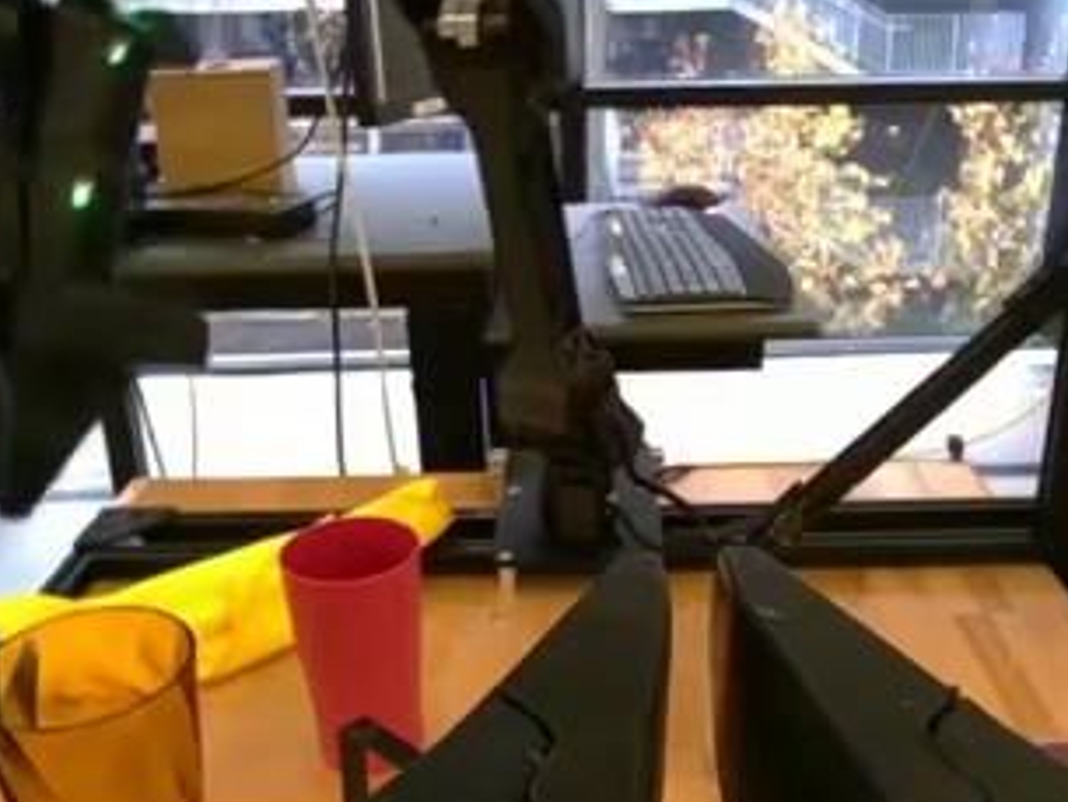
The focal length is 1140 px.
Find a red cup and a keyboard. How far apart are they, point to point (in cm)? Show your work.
Red cup: pixel (355, 555), depth ≈ 64.8 cm
Keyboard: pixel (691, 264), depth ≈ 136.8 cm
Offset in the image plane ≈ 36.2 cm
Depth offset = 136.8 − 64.8 = 72.0 cm
Distance = √(offset in the image plane² + depth offset²) = √(36.2² + 72.0²) = 80.6 cm
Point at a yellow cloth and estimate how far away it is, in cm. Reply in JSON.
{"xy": [222, 590], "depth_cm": 76.2}
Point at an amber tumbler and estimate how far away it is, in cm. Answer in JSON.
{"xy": [75, 758], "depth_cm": 45.6}
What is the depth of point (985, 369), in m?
0.81
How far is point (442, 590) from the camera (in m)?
0.83
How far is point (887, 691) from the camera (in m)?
0.07
